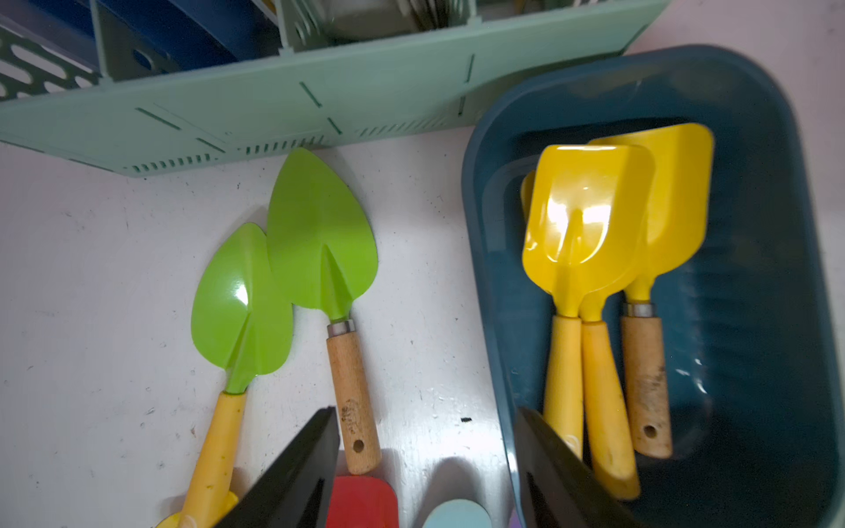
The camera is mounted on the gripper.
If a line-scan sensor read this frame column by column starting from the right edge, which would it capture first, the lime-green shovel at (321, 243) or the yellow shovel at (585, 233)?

The yellow shovel

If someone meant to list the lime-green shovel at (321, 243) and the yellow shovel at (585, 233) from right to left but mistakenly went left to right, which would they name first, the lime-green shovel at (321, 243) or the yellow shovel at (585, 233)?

The lime-green shovel

